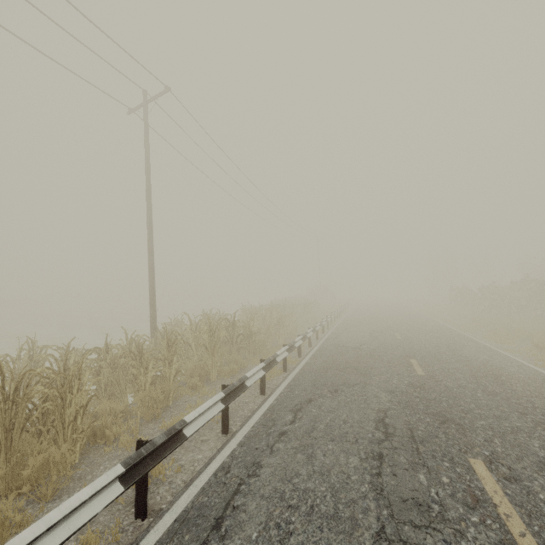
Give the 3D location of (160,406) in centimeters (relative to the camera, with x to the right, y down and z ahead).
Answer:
(-243, 291, 592)

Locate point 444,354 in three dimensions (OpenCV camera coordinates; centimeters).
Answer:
(638, 306, 1013)

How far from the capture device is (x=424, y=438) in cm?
450

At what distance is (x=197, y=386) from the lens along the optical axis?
770cm

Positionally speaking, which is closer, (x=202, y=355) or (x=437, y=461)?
(x=437, y=461)

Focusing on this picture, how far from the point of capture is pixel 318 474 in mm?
3727

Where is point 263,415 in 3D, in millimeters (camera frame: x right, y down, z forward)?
(-186, 2973, 5680)

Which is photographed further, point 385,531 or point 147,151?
point 147,151

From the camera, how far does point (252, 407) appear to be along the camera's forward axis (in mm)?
6355

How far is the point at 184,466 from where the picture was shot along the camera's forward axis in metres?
4.29

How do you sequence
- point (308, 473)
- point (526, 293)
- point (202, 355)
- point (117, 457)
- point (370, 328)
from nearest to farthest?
point (308, 473)
point (117, 457)
point (202, 355)
point (370, 328)
point (526, 293)

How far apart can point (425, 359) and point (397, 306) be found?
30.6 m

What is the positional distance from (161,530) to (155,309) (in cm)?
988

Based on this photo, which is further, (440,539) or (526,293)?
(526,293)

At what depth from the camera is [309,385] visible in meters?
7.29

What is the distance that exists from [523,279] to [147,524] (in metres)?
29.7

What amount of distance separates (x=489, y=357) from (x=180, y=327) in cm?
1223

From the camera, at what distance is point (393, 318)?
2186cm

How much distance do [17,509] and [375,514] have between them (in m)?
4.12

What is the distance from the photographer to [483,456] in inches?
157

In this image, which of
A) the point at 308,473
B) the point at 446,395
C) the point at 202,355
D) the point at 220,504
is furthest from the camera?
the point at 202,355
